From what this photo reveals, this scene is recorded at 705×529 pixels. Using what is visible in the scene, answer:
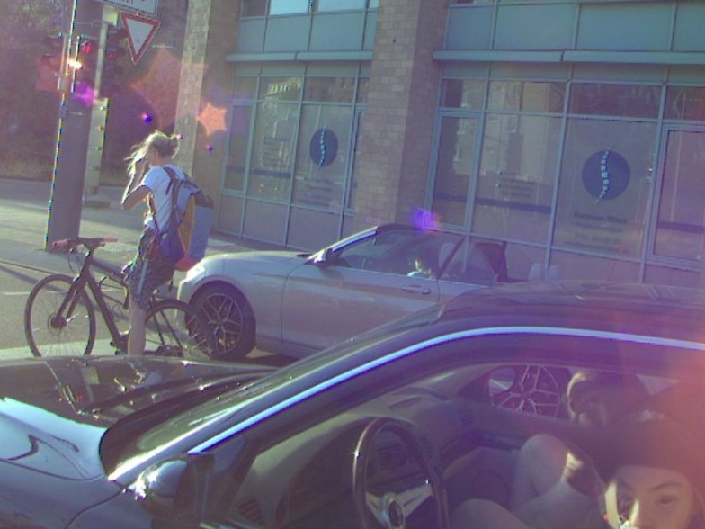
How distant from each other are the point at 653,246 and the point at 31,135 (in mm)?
62217

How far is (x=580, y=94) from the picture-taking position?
1502 cm

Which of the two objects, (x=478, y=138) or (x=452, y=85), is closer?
(x=478, y=138)

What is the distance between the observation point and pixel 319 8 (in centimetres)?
1686

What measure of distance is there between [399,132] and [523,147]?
1.97 m

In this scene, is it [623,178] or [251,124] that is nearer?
[623,178]

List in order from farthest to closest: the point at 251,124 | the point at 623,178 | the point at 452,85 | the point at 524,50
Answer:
the point at 251,124 > the point at 452,85 > the point at 524,50 > the point at 623,178

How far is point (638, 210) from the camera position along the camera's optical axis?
13.0 m

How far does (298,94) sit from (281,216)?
323 cm

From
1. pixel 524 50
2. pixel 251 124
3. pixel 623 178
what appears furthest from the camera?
pixel 251 124

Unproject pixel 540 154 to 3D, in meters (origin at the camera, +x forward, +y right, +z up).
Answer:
(13.76, 2.85, 1.62)

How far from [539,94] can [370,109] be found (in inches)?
120

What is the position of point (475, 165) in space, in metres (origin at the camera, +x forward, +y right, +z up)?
(14.43, 1.95, 1.55)

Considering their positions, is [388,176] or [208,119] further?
[208,119]

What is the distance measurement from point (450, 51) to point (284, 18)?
4.32 m

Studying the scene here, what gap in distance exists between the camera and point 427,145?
1482 centimetres

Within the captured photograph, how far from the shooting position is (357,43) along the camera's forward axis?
52.4 feet

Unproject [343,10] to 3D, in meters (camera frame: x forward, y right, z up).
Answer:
(19.49, -0.21, 5.45)

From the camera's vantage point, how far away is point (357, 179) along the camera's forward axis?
16090 millimetres

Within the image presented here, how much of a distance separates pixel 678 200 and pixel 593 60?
222cm

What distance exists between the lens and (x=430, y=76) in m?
14.6

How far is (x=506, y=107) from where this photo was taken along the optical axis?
48.2 ft

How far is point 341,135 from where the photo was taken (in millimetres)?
16208
